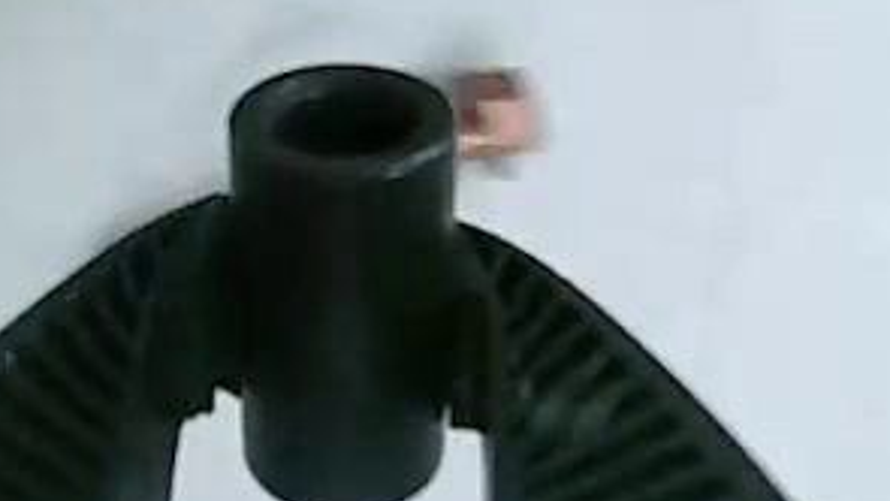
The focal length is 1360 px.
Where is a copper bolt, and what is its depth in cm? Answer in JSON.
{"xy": [490, 113], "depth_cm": 22.0}
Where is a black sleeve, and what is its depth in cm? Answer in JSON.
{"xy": [342, 306], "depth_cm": 12.2}
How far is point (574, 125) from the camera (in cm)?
22.9
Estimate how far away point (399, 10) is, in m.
0.224
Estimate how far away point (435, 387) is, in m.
0.130
